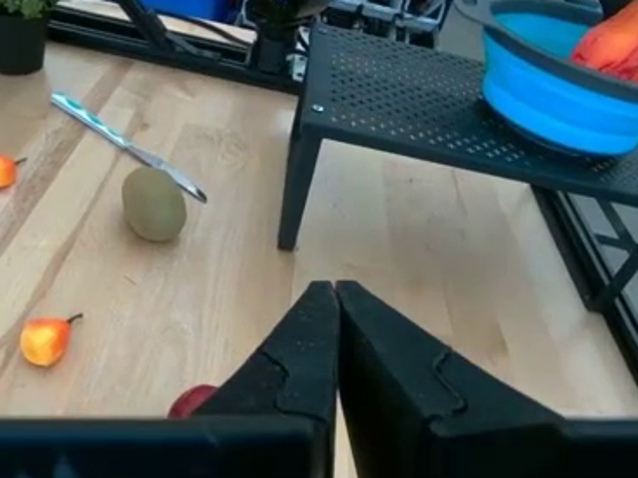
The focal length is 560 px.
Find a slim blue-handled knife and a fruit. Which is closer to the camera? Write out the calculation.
Slim blue-handled knife: at (59, 99), depth ~ 61.2 cm
Fruit: at (153, 194), depth ~ 46.9 cm
Depths: 46.9 < 61.2
Answer: fruit
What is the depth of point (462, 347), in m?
0.464
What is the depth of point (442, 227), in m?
0.587
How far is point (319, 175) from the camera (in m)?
0.616
